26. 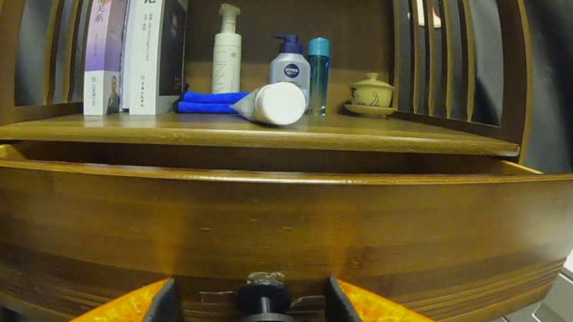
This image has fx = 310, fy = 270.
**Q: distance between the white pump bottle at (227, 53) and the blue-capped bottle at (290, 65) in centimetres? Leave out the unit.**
9.9

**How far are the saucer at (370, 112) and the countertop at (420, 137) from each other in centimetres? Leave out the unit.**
24.6

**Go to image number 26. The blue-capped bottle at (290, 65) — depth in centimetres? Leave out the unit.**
44.8

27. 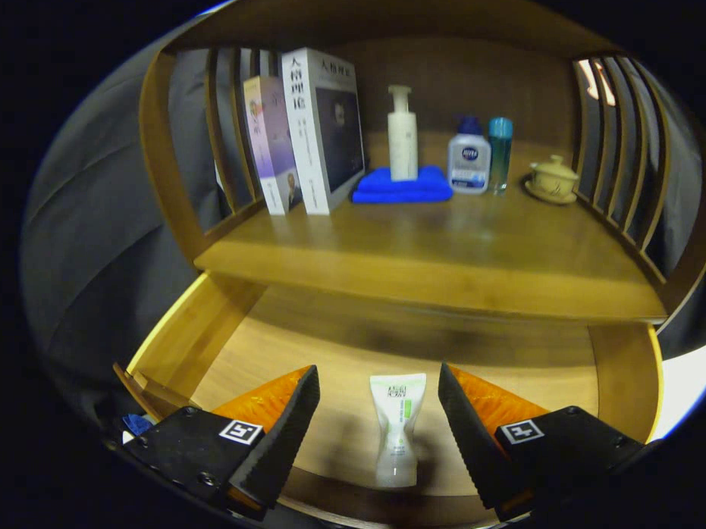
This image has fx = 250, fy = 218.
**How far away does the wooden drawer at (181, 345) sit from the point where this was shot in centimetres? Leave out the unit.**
22.9

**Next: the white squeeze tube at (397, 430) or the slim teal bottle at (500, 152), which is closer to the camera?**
white squeeze tube

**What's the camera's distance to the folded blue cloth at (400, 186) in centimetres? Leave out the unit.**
31.8

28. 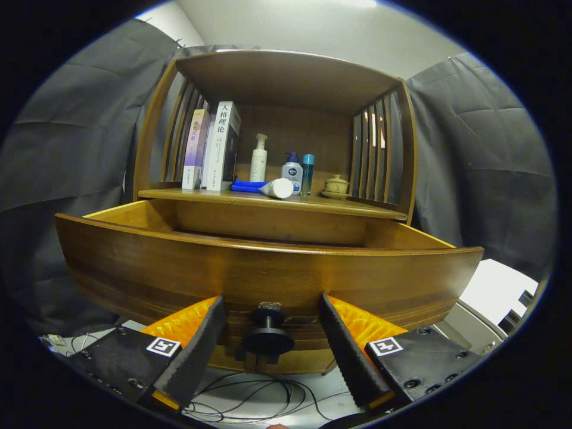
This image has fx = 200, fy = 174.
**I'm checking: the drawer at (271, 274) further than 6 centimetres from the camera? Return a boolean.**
true

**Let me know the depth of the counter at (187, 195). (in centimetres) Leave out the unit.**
31.1

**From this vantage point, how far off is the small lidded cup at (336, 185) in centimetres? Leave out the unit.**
57.0

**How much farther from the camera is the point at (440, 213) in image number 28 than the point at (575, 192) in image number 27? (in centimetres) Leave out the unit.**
51.7

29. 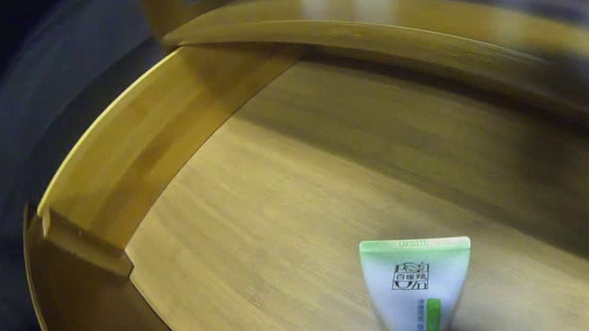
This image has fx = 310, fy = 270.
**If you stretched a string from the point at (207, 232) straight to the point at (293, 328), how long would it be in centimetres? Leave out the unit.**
10.3

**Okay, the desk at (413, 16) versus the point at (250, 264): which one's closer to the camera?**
desk at (413, 16)

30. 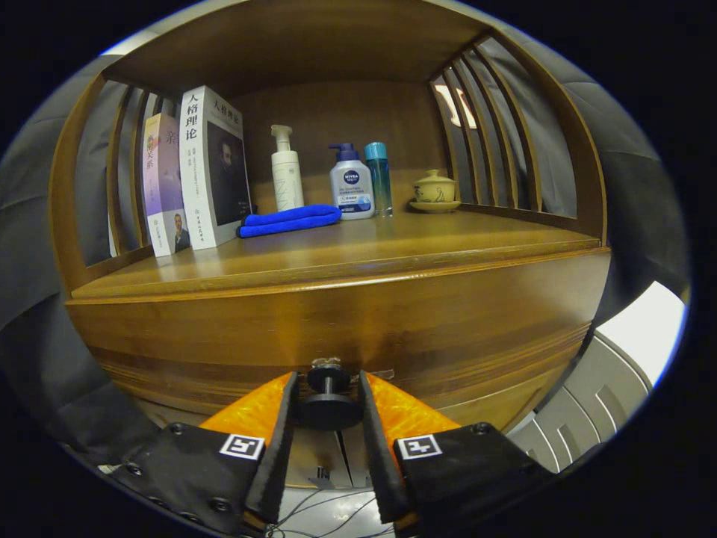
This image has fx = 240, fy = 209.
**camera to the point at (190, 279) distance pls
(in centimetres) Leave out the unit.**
12.9

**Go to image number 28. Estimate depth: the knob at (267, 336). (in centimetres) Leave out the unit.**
10.2

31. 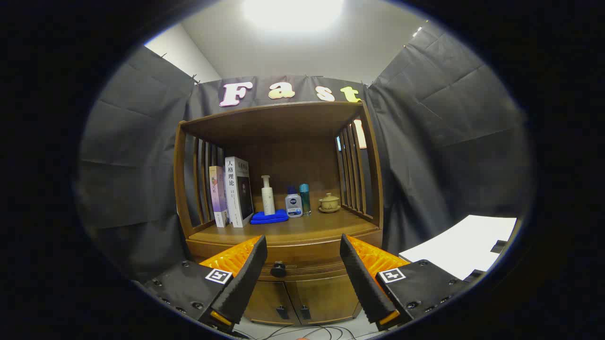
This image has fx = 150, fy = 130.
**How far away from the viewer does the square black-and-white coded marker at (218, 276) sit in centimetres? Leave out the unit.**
5.6

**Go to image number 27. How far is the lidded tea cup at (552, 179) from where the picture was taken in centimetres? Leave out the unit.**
25.8

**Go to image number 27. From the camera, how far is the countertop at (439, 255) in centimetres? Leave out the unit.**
21.3

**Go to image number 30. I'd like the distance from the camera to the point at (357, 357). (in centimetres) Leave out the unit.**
13.9

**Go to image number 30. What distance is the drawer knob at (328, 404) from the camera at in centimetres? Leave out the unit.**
10.3

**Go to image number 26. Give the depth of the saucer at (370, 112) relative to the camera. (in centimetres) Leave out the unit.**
48.7

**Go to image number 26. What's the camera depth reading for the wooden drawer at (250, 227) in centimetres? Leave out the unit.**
13.1

